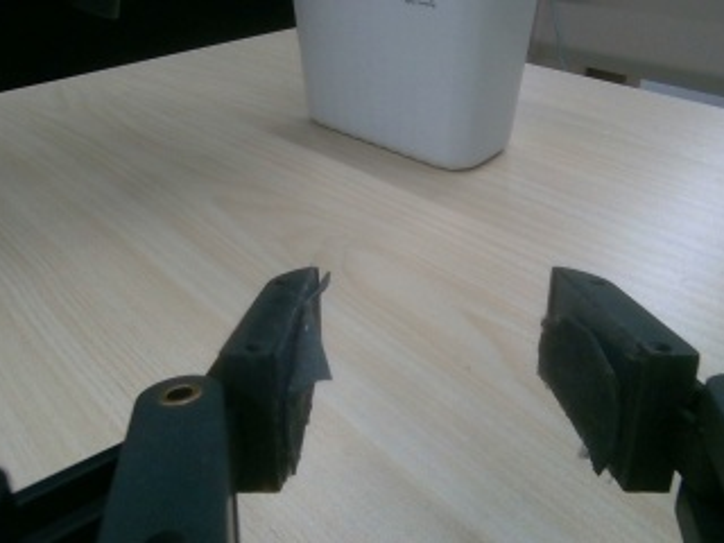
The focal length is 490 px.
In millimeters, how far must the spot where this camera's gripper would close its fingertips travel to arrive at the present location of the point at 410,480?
64

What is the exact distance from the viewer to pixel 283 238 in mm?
244

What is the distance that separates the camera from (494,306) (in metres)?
0.203

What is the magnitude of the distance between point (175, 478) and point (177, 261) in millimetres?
190

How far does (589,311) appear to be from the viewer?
0.083m

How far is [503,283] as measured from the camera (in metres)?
0.214

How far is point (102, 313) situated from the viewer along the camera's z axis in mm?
206

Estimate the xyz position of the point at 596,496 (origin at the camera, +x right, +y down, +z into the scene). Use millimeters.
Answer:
(69, 66, 139)

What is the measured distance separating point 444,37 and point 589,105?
193mm

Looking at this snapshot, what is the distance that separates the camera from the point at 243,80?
429 millimetres

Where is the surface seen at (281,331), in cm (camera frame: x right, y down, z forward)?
(-1.2, 0.9, 7.8)

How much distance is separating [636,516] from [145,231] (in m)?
0.237

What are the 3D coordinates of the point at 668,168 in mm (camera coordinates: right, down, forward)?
(191, -64, 295)

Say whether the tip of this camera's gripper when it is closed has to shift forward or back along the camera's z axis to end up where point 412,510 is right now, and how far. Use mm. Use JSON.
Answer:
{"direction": "forward", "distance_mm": 27}

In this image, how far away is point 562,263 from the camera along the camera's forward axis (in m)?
0.224

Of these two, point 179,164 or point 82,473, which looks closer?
point 82,473

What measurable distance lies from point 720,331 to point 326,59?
259 mm

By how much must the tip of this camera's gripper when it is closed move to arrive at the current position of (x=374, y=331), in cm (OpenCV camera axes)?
(-1.0, 1.5, 8.2)

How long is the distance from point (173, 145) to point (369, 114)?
132 mm

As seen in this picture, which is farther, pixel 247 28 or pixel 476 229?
pixel 247 28

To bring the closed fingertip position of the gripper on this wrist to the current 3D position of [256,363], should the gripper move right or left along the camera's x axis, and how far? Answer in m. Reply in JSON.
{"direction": "left", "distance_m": 0.030}

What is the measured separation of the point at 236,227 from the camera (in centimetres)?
25.3

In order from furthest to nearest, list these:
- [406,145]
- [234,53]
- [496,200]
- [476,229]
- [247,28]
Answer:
[247,28] → [234,53] → [406,145] → [496,200] → [476,229]

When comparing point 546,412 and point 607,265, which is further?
point 607,265

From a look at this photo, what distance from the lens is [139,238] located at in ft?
0.812

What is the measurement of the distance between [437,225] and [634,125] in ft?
0.680

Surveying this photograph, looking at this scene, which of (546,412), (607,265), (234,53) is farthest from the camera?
(234,53)
